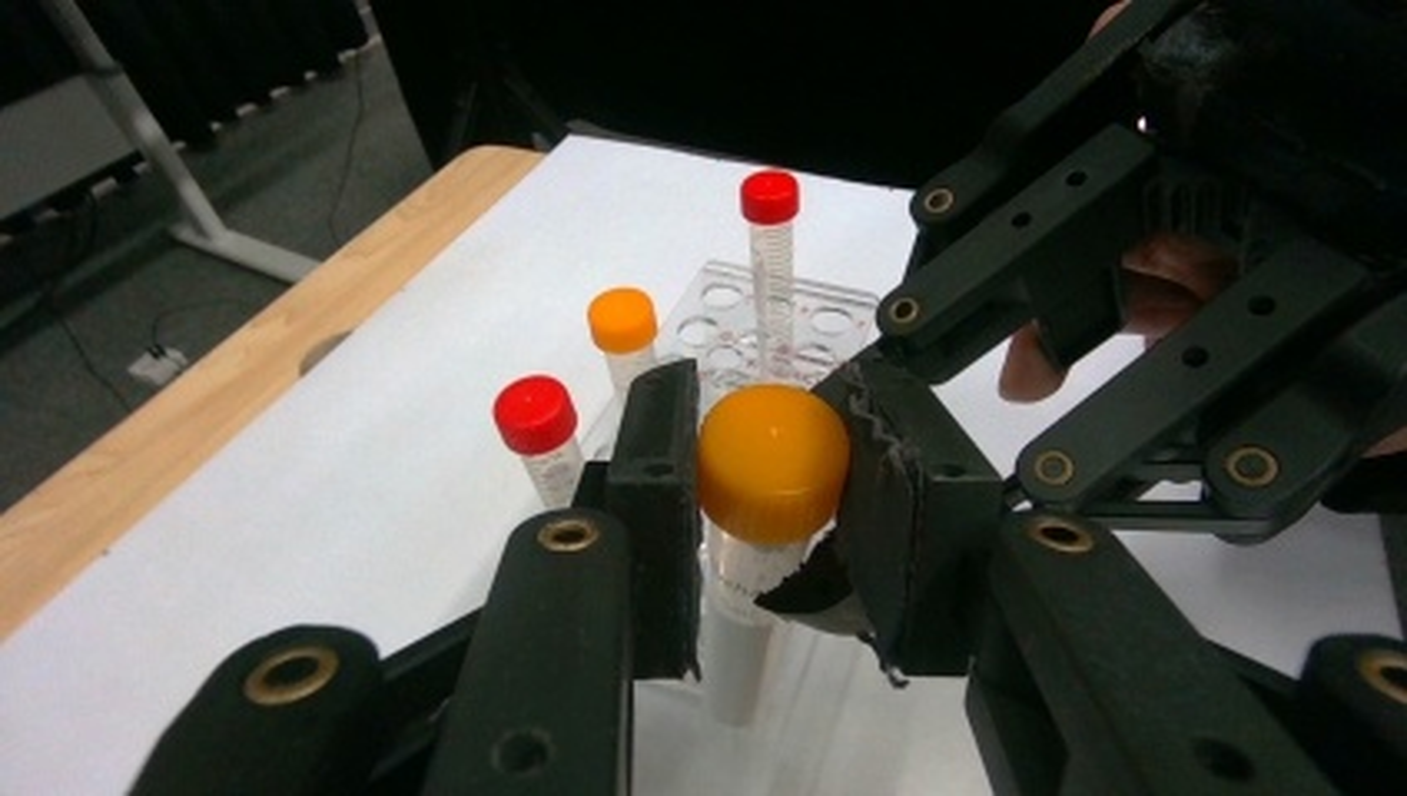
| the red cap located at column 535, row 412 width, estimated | 1.9cm. |
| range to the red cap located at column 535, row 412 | 19.0cm. |
